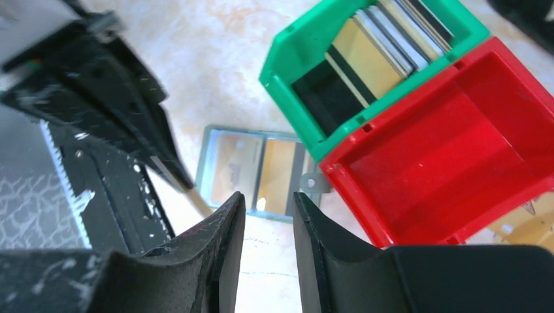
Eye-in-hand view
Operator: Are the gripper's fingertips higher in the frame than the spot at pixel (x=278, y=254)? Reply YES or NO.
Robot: YES
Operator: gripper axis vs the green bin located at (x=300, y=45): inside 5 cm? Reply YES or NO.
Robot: YES
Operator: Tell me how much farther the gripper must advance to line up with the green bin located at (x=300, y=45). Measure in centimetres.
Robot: 20.0
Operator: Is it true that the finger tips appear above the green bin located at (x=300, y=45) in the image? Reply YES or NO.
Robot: NO
